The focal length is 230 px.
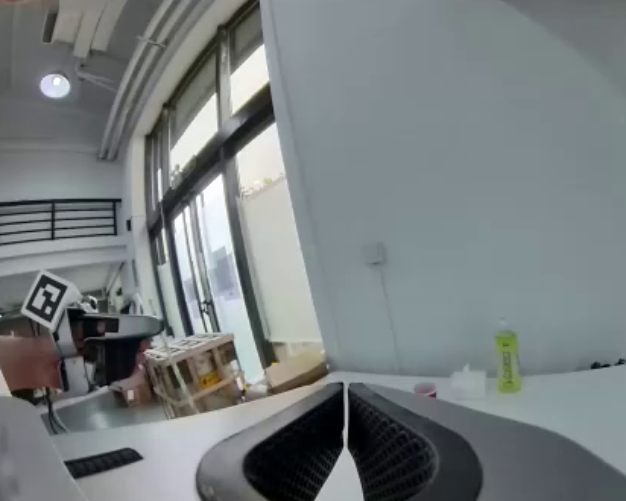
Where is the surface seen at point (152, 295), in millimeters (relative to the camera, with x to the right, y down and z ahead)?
(-2516, 648, 3266)

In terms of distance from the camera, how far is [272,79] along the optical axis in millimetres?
1246

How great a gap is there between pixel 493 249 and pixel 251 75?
2.502 meters

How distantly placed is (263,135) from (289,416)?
2032 millimetres

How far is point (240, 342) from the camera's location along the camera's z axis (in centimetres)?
202.7

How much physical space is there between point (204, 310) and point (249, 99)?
2074 mm

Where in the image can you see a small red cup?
[424,392]

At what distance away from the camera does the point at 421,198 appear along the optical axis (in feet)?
2.563

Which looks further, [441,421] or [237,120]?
[237,120]

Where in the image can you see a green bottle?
[508, 362]

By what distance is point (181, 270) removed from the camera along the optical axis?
2.735 meters

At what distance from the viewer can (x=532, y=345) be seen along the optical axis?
20.72 inches

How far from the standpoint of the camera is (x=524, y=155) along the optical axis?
1.805 ft

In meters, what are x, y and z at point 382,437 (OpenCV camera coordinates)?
(0.025, 0.074, 0.071)

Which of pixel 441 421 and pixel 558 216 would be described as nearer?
pixel 441 421

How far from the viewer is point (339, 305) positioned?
101.0 cm

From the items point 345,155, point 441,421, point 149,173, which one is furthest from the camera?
point 149,173

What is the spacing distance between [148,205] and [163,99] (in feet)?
5.830

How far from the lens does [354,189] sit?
3.120ft
